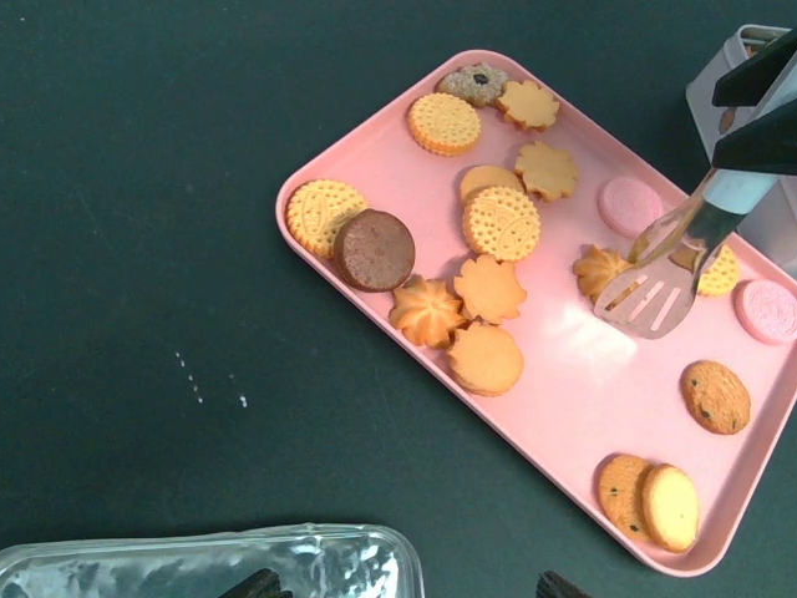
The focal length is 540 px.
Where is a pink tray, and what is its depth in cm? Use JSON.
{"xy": [593, 404], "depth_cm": 30.1}
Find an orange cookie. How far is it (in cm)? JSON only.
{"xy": [487, 361], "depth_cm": 28.1}
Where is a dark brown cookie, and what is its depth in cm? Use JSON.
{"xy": [372, 239], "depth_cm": 28.6}
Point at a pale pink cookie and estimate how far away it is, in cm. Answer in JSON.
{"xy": [768, 312], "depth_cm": 34.4}
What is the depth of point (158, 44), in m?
0.35
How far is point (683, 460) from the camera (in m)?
0.30
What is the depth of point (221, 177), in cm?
31.6
